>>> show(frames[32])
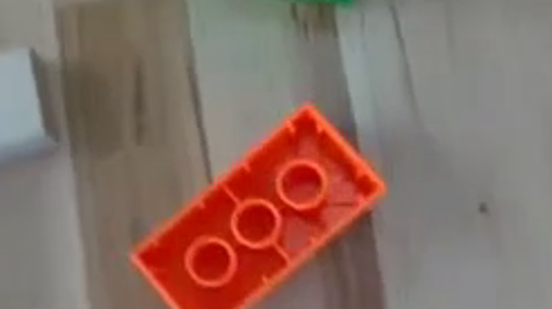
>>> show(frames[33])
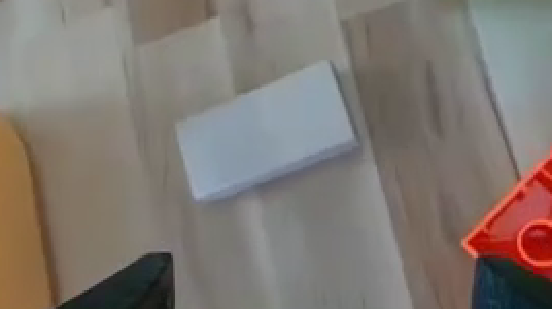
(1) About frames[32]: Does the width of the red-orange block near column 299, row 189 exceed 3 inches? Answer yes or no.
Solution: No
